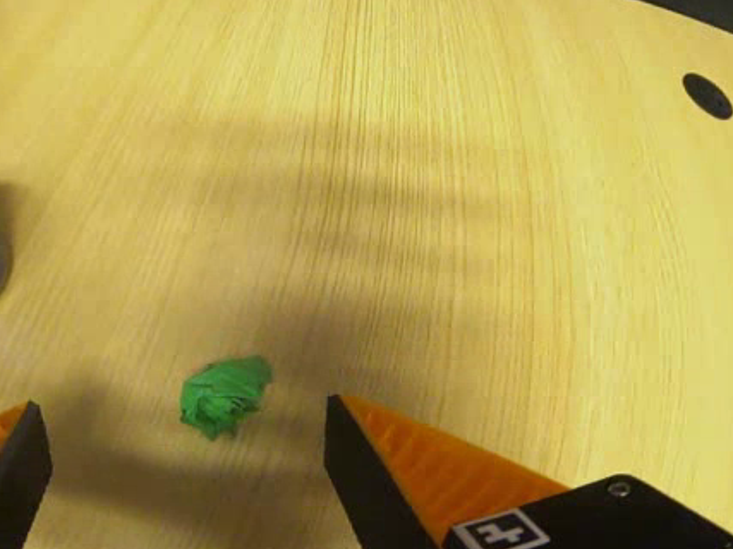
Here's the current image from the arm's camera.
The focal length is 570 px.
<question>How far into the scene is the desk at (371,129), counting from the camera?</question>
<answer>The desk at (371,129) lies at roughly 30.7 centimeters from the camera.</answer>
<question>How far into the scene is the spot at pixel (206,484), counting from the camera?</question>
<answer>The spot at pixel (206,484) lies at roughly 20.1 centimeters from the camera.</answer>
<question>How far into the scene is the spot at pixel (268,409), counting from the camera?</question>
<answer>The spot at pixel (268,409) lies at roughly 22.0 centimeters from the camera.</answer>
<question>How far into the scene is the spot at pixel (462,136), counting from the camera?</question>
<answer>The spot at pixel (462,136) lies at roughly 31.7 centimeters from the camera.</answer>
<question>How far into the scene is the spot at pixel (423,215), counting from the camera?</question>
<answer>The spot at pixel (423,215) lies at roughly 28.1 centimeters from the camera.</answer>
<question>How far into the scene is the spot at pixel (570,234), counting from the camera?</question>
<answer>The spot at pixel (570,234) lies at roughly 29.3 centimeters from the camera.</answer>
